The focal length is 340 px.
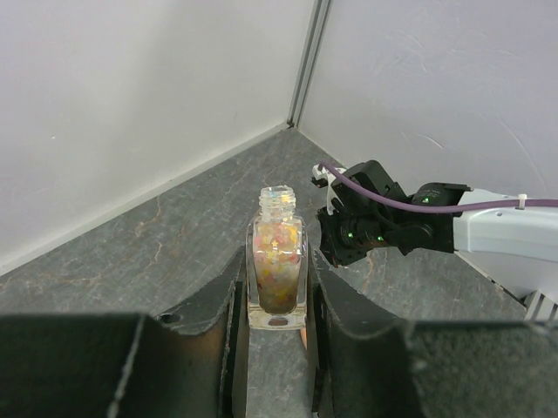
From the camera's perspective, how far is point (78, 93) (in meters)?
0.49

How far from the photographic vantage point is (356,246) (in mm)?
511

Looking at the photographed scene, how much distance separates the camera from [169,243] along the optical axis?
657 mm

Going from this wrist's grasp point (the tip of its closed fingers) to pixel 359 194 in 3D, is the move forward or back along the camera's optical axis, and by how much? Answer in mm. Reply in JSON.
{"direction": "forward", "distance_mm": 294}

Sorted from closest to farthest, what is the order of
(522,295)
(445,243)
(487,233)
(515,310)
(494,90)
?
(487,233), (445,243), (494,90), (515,310), (522,295)

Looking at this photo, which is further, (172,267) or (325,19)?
(325,19)

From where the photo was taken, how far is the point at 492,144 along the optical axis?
66.2 centimetres

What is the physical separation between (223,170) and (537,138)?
2.059ft

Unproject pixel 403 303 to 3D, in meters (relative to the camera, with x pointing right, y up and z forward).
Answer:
(0.234, -0.184, 0.668)

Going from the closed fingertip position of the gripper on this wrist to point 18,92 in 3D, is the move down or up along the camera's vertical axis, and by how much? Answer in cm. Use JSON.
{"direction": "up", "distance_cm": 17.1}

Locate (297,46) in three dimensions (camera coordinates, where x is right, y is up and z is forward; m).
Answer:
(0.032, 0.386, 0.800)

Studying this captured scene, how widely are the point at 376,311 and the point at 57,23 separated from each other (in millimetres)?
523

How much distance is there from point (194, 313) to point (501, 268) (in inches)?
33.57

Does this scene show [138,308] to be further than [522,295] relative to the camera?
No

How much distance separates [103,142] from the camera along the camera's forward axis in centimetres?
58.0

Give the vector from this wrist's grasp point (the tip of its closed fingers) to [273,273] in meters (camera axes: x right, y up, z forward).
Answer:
(-0.002, -0.002, -0.041)

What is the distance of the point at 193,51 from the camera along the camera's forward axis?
0.60 metres

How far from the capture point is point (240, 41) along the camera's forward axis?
26.02 inches

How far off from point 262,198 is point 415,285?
0.66m

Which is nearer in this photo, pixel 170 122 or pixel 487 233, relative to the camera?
pixel 487 233

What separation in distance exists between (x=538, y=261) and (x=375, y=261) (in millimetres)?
343

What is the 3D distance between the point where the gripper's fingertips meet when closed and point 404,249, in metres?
0.32

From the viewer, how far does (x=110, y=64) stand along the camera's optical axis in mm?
504

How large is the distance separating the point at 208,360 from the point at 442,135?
765 millimetres

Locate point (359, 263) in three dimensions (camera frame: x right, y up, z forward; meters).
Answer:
(0.157, -0.110, 0.707)

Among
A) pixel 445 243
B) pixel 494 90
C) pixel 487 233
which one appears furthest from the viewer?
pixel 494 90

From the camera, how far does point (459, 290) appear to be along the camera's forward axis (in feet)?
2.33
